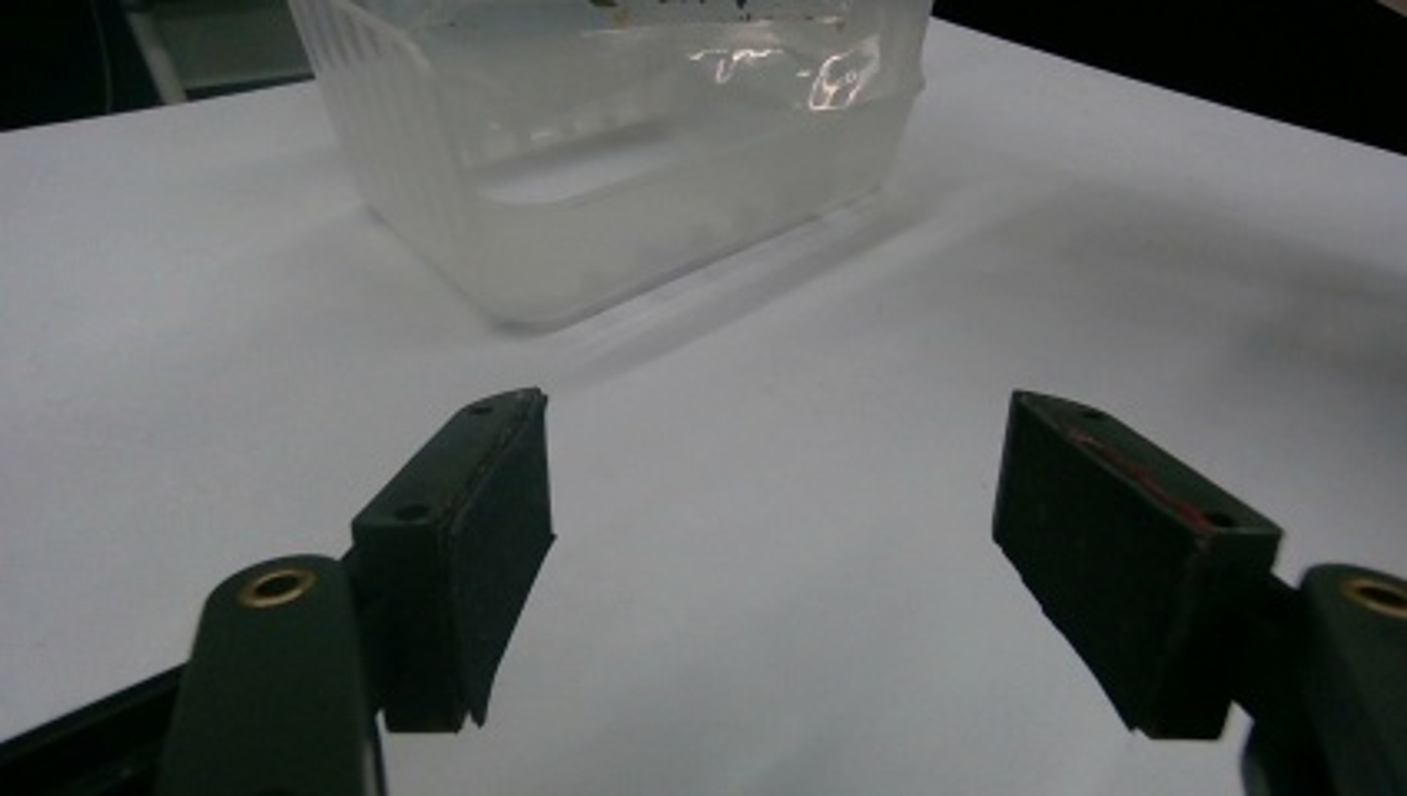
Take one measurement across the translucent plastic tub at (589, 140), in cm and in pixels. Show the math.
True size ≈ 22.9 cm
Edges: (353, 162), (890, 162)
Size in the image = 890 - 353 = 537 px
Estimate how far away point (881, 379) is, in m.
0.248
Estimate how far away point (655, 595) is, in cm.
17.9
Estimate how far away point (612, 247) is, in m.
0.243
